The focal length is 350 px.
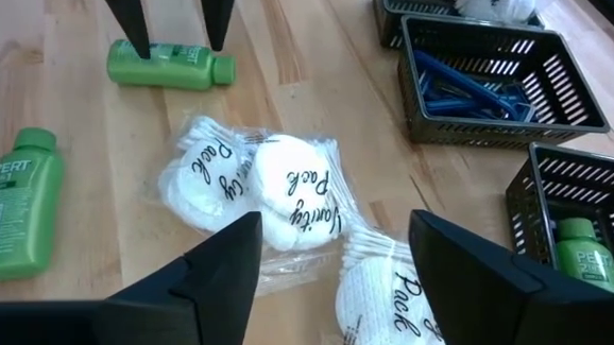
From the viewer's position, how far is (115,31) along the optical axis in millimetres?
316

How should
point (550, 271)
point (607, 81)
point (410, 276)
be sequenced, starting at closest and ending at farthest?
1. point (550, 271)
2. point (410, 276)
3. point (607, 81)

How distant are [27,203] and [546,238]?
31.8 cm

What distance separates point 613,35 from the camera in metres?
0.412

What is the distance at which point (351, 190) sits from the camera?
0.879 feet

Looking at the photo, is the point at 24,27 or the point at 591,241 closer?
the point at 591,241

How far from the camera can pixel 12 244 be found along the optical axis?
0.639 ft

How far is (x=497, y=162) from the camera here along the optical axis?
0.298 meters

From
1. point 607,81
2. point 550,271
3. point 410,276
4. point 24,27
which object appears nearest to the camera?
point 550,271

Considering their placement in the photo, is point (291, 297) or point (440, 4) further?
point (440, 4)

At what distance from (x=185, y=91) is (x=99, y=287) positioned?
0.162 m

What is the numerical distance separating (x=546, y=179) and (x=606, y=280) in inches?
3.04

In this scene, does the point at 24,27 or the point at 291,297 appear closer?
the point at 291,297

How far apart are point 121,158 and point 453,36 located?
0.973 ft

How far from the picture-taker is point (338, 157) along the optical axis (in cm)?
27.1

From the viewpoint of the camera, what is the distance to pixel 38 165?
221 millimetres

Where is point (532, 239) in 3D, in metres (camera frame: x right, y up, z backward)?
(0.152, -0.045, -0.229)

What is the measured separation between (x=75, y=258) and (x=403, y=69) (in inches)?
11.23

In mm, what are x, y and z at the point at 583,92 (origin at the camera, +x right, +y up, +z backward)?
(229, 66, -281)

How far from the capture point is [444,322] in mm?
86

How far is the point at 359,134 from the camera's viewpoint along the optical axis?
295mm

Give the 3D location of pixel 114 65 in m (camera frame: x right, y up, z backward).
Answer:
(-0.150, 0.084, -0.269)

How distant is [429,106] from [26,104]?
0.324m
